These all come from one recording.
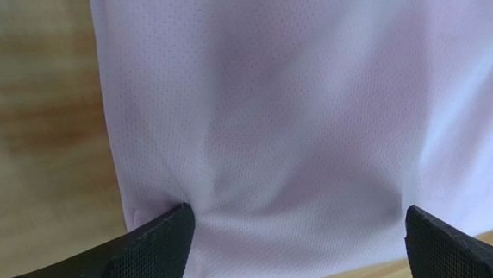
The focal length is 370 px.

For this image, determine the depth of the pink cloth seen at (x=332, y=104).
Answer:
0.150 meters
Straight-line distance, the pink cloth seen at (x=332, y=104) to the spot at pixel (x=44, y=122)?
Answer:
0.101 meters
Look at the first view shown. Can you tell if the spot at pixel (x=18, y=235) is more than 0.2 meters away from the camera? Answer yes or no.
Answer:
no
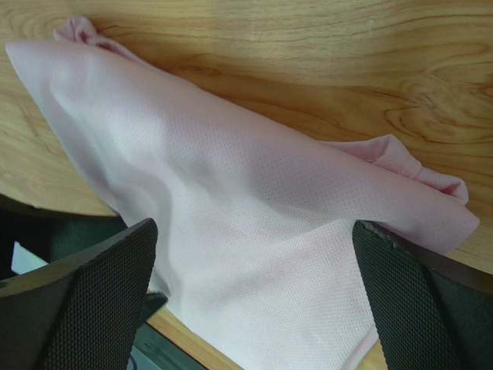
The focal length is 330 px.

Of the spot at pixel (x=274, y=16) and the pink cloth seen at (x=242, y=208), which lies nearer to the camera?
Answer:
the spot at pixel (x=274, y=16)
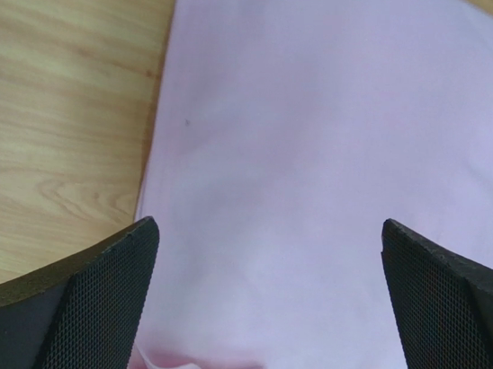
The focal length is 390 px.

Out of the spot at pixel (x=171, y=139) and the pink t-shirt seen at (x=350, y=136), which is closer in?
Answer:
the spot at pixel (x=171, y=139)
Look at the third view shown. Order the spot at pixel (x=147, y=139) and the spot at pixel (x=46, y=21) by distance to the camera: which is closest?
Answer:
the spot at pixel (x=46, y=21)
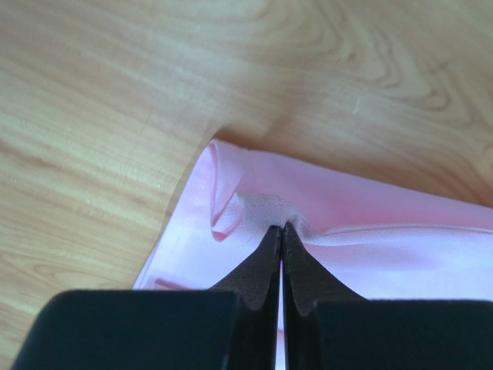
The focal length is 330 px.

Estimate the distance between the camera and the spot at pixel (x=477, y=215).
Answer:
0.190 meters
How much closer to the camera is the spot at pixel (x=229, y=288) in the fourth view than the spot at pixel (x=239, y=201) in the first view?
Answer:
0.073 meters
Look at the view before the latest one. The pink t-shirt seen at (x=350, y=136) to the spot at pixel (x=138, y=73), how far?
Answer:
0.158 meters
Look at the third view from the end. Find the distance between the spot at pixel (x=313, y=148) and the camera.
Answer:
0.128 meters
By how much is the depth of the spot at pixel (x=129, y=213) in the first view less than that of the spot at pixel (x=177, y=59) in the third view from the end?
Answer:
0.029 meters
